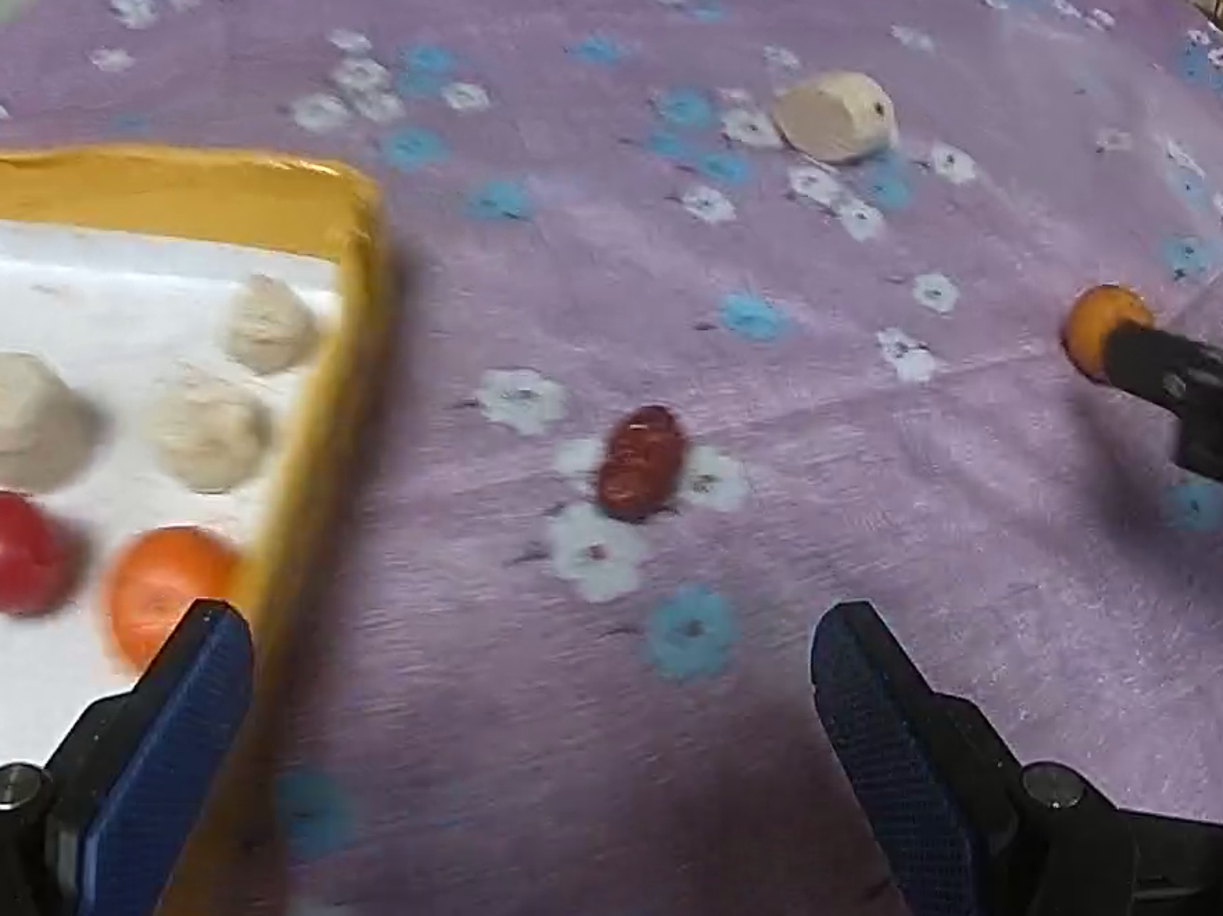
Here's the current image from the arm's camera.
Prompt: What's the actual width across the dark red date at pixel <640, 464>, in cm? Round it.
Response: 2 cm

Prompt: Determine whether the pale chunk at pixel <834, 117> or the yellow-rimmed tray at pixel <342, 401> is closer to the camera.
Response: the yellow-rimmed tray

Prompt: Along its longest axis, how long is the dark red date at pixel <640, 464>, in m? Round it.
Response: 0.03 m

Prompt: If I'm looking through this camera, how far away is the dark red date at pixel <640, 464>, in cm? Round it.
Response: 19 cm

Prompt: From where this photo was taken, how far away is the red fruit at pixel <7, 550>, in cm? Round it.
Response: 16 cm

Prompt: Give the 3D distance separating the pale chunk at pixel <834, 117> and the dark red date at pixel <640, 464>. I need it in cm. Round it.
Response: 17 cm

